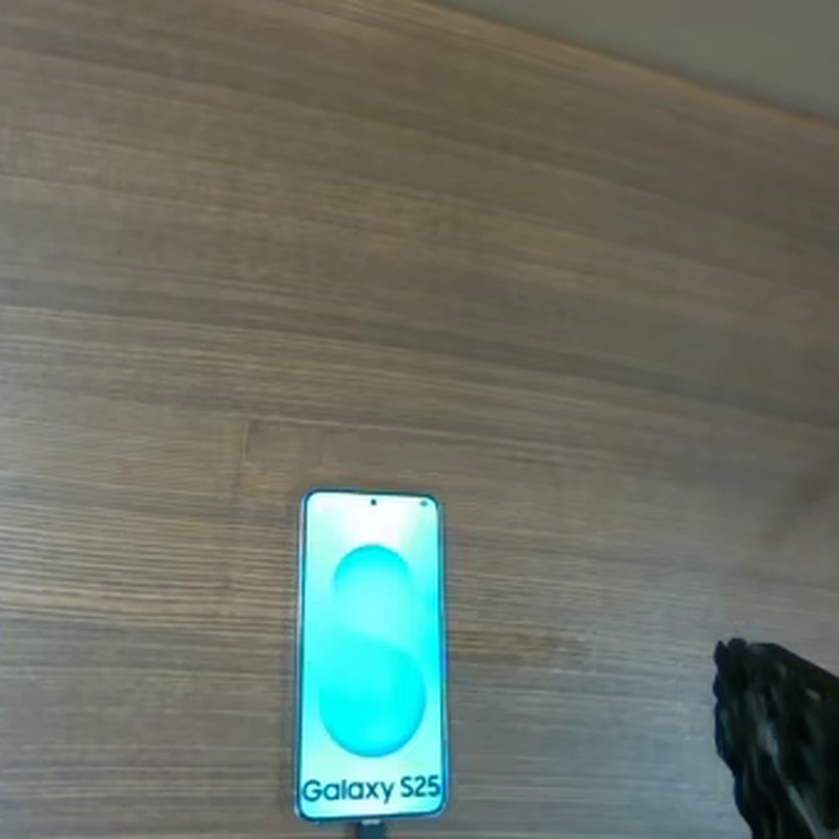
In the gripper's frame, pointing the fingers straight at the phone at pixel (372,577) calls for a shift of 1 centimeter to the right and 17 centimeters down.
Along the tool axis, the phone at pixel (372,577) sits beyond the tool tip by 23 centimeters.
